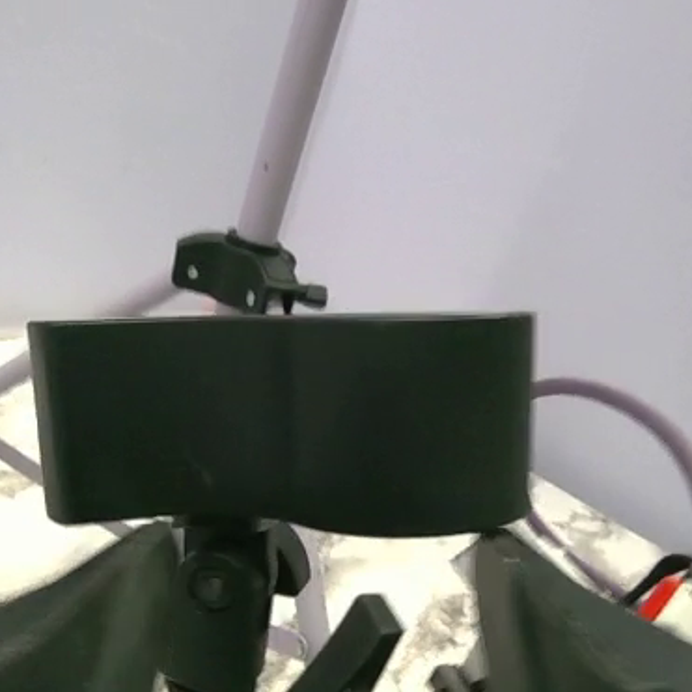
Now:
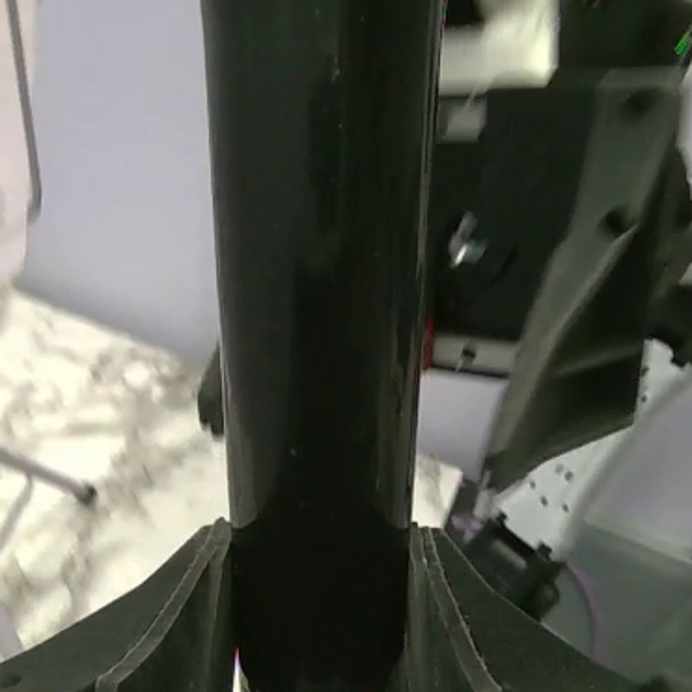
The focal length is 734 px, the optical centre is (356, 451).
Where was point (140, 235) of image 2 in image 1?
[418, 275]
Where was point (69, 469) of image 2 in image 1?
hidden
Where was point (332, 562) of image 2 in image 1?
moved
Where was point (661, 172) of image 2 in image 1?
moved
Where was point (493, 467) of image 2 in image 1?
moved
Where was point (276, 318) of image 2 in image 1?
moved
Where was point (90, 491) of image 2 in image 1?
hidden
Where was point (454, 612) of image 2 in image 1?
on the gripper
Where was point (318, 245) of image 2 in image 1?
moved
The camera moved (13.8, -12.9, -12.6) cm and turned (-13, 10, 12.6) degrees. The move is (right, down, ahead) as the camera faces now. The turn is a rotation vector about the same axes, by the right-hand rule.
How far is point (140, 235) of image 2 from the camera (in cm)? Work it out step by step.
Same point in image 1: (418, 275)
Lens distortion: small
With the camera's turn undone = (418, 275) rotated by (13, -10, -12.6) degrees = (227, 89)
Shift in y = 89 - 235 = -146 px
Pixels from centre = 89 - 451 = -362 px
Depth = (focal length * move down - pixels from centre * move ahead) / shift = (734 * (-12.9) - (-362) * (-12.6)) / (-146) = (-9468.6 - 4561.2) / (-146) = -14029.8 / (-146) = 96.1 cm
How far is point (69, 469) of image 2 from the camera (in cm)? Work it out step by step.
Same point in image 1: hidden, so can't triangulate
Depth ≈ 78.1 cm
